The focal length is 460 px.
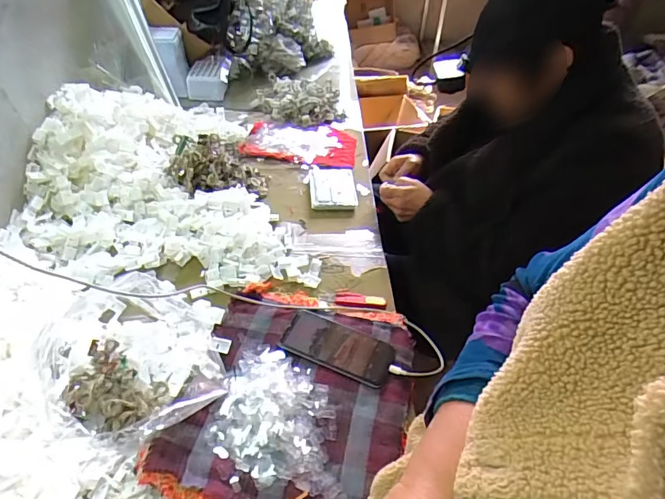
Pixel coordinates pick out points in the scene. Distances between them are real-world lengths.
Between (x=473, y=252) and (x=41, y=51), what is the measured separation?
0.922 metres

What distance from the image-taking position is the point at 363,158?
109.1cm

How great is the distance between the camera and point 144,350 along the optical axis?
64.6cm

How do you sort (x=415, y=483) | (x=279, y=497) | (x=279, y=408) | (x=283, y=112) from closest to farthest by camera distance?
(x=415, y=483)
(x=279, y=497)
(x=279, y=408)
(x=283, y=112)

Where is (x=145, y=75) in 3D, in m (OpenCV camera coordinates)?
(-0.484, -0.451, 1.195)

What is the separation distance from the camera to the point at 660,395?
0.547 ft

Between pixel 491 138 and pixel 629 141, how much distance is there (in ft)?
0.705

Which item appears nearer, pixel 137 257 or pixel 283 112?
pixel 137 257

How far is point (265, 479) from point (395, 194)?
562 mm

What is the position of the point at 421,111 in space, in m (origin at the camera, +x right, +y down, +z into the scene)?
(0.386, -0.598, 1.989)

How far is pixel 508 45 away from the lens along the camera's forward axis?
2.542 ft

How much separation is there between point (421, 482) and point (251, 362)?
37.2 cm

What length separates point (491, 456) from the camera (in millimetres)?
267

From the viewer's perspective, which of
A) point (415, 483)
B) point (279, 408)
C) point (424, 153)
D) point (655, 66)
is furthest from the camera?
point (655, 66)

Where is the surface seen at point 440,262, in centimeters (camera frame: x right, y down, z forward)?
(19.2, 2.3, 82.1)

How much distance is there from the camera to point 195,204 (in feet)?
2.885

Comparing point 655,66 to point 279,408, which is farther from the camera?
point 655,66

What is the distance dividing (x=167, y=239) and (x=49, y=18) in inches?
21.01

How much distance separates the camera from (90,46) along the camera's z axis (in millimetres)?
1098

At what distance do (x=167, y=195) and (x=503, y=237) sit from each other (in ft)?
2.073

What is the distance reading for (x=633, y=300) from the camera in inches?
9.02

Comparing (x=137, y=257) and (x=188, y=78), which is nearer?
(x=137, y=257)

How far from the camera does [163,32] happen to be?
1.256m
